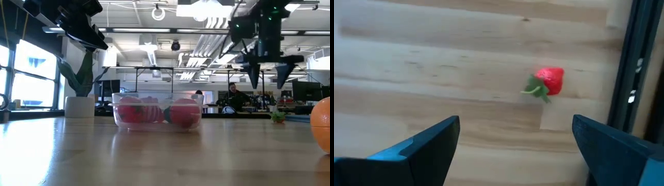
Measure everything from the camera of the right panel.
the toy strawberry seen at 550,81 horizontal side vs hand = right
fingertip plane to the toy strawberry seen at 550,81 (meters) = 0.080
